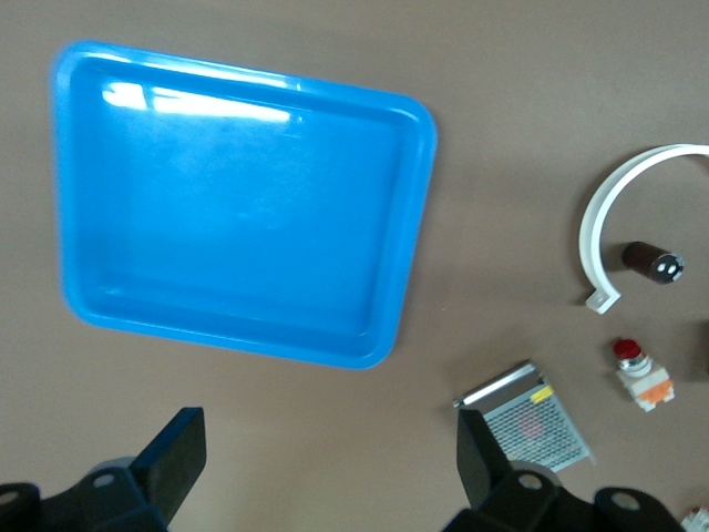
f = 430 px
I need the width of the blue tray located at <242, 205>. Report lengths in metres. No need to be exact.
0.34
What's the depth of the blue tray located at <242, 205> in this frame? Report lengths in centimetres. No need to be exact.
42
